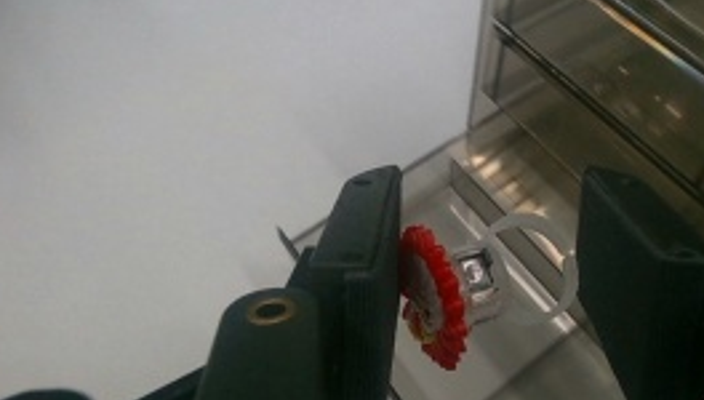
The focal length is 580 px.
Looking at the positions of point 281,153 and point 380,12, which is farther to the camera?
point 380,12

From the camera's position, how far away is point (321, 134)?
9.65 inches

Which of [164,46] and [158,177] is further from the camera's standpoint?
[164,46]

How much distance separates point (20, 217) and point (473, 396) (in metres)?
0.180

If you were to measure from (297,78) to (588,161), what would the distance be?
5.55 inches

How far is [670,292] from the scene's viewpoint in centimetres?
6.8

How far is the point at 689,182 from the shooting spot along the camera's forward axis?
137 millimetres

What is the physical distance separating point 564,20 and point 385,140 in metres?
0.104

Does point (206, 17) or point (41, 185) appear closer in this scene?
point (41, 185)

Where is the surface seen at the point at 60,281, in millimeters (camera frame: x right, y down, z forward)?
(-101, 28, 220)

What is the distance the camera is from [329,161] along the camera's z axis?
23.8cm

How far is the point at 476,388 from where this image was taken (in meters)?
0.185

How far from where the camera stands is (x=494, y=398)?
0.599 ft

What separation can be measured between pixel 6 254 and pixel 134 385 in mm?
74

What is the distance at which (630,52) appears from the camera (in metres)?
0.133

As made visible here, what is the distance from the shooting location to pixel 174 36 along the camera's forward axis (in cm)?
28.4

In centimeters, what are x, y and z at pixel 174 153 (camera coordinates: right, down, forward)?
(-7.1, -1.9, 24.6)

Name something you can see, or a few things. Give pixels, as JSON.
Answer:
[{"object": "ring", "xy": [492, 281]}]
